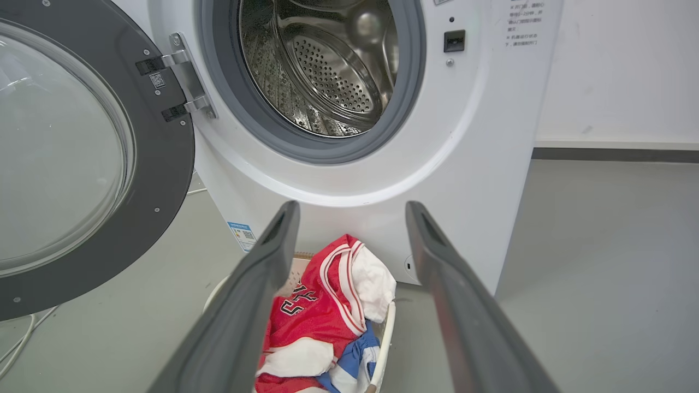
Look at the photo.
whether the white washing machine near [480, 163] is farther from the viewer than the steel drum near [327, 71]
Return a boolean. False
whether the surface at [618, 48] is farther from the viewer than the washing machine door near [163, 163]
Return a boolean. True
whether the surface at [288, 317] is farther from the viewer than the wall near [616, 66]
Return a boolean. False
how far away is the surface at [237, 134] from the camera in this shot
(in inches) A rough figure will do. 20
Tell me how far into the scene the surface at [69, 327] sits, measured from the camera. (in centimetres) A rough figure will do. 68
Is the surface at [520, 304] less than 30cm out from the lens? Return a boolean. False
